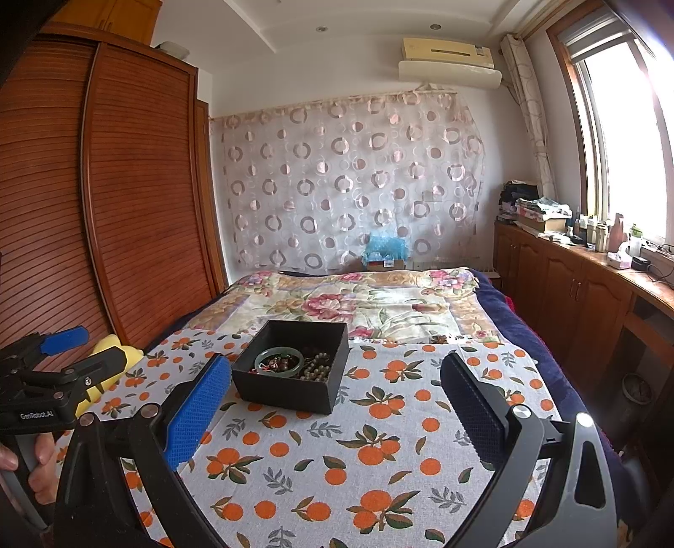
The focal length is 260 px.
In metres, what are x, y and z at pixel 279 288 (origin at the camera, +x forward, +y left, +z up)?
(1.469, 0.326, -0.023)

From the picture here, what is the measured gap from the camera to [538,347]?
0.70 meters

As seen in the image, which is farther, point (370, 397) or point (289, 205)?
point (289, 205)

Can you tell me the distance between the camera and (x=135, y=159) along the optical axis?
76.1cm

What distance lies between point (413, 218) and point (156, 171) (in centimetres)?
185.8

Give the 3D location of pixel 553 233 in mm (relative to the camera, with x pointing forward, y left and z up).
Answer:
(1192, -1377, 319)

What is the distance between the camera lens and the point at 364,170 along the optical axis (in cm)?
195.9

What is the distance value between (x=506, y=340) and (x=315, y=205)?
1.78m

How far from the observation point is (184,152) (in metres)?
1.08

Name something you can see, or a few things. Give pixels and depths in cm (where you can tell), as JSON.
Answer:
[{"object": "yellow plush toy", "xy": [131, 356], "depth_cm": 57.2}, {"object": "orange-print cloth", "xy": [379, 455], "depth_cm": 22.2}, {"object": "black open box", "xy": [291, 390], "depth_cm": 27.7}, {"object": "floral quilt", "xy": [358, 304], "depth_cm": 121.3}, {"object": "green bangle", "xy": [279, 363]}]

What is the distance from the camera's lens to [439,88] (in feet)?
5.21

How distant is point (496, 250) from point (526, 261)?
49.3cm

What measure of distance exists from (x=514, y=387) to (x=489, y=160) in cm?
215.6

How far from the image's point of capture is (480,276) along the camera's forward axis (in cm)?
132.3

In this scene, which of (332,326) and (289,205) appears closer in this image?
(332,326)

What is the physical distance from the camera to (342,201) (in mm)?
2074

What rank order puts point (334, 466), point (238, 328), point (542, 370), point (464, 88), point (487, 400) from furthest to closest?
point (464, 88) > point (238, 328) > point (542, 370) > point (334, 466) > point (487, 400)

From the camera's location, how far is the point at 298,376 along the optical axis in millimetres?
336
